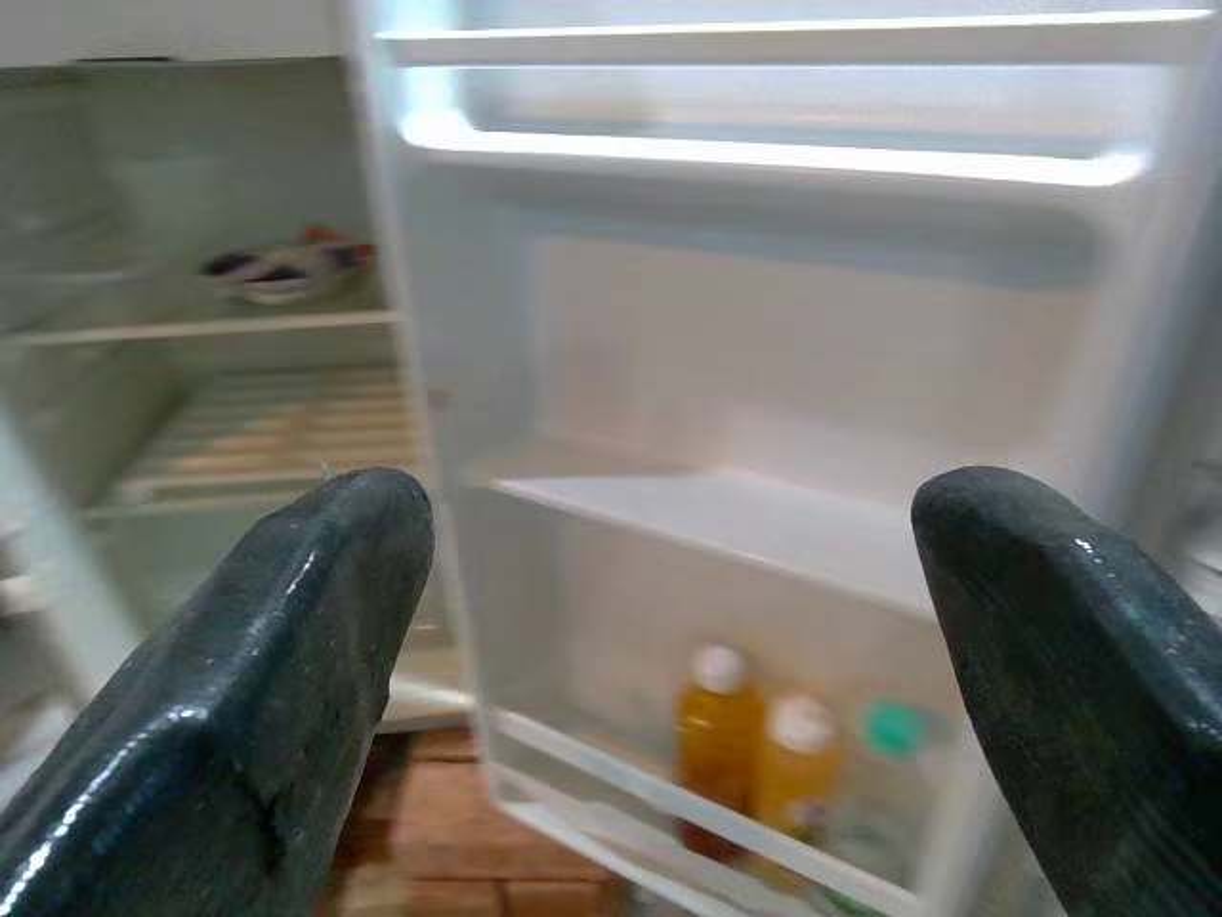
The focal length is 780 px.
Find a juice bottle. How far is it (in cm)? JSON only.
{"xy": [718, 705], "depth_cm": 53.3}
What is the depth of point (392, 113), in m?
0.393
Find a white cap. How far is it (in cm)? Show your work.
Location: (799, 721)
Opposite edges: (770, 708), (834, 740)
Size in pixels = √((834 - 770)² + (740 - 708)²) = 72 px
Real size ≈ 4.4 cm
Depth = focal length × real size / size in pixels = 780 × 4.4 / 72 = 47.7 cm
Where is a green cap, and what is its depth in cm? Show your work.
Location: (892, 725)
Opposite edges: (865, 728), (925, 728)
Size in pixels = 925 - 865 = 60 px
Real size ≈ 3.6 cm
Depth = focal length × real size / size in pixels = 780 × 3.6 / 60 = 46.8 cm
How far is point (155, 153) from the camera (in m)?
0.840
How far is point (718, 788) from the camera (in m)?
0.552
